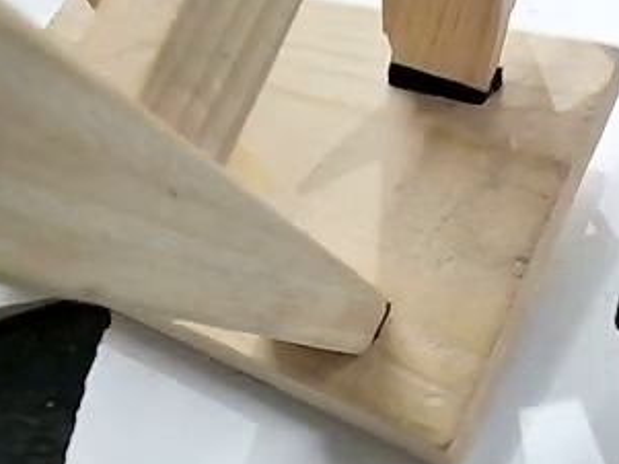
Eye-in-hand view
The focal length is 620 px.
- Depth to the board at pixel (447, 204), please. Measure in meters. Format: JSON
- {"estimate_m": 0.179}
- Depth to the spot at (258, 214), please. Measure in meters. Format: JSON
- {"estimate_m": 0.088}
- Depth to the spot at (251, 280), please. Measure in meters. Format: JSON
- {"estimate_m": 0.095}
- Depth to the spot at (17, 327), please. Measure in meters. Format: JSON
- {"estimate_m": 0.075}
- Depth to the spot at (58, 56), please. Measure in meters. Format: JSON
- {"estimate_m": 0.057}
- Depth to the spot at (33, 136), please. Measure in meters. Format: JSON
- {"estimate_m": 0.058}
